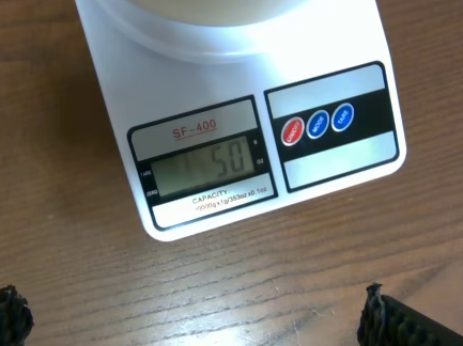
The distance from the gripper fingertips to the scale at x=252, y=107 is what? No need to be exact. 5in
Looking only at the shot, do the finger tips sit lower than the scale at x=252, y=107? yes
